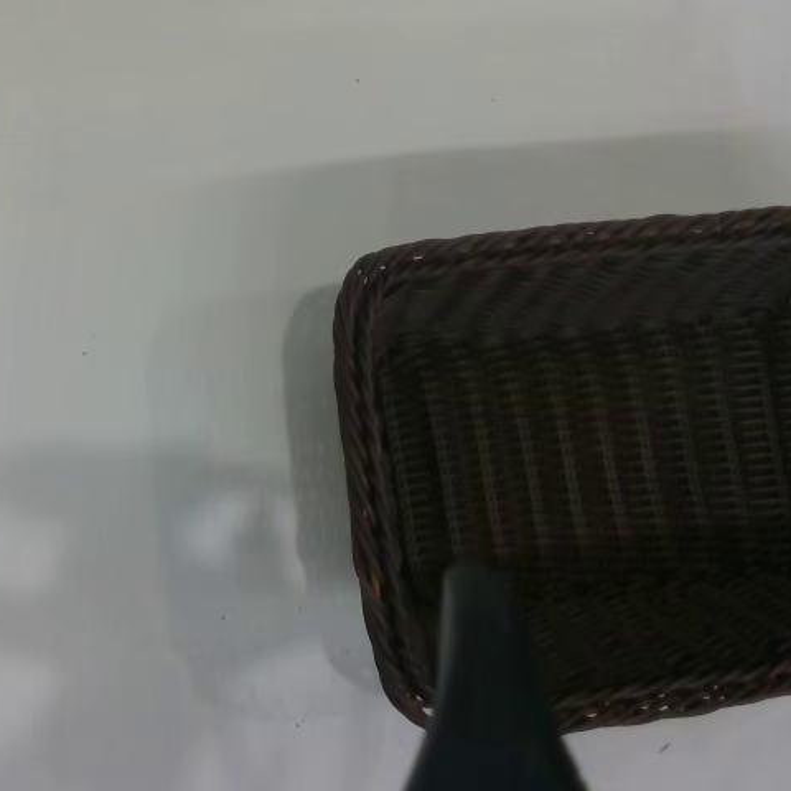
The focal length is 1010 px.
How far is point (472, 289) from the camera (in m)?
0.442
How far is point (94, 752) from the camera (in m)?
0.471
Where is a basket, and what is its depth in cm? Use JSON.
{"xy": [580, 404], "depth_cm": 51.4}
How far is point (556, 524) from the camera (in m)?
0.503
